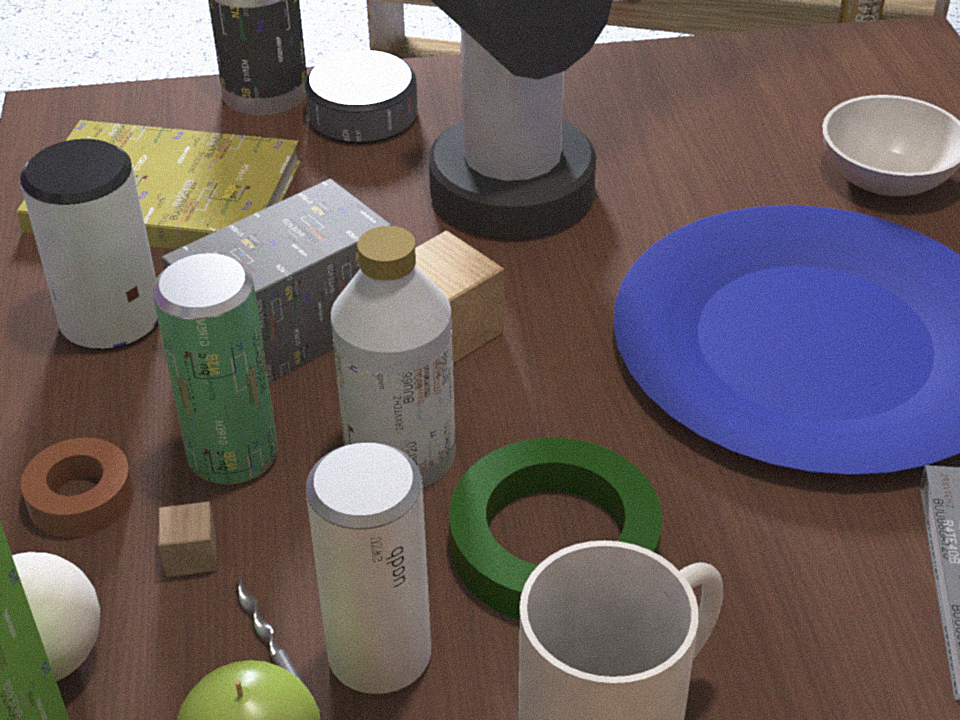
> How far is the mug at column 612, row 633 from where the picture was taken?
27.9 inches
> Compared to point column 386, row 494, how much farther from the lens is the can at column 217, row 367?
4.8 inches
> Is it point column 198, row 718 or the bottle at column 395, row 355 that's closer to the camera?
point column 198, row 718
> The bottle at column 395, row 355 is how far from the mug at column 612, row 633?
7.2 inches
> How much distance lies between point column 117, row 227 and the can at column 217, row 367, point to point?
5.9 inches
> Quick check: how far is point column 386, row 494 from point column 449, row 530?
6.5 inches
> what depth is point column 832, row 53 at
47.0 inches
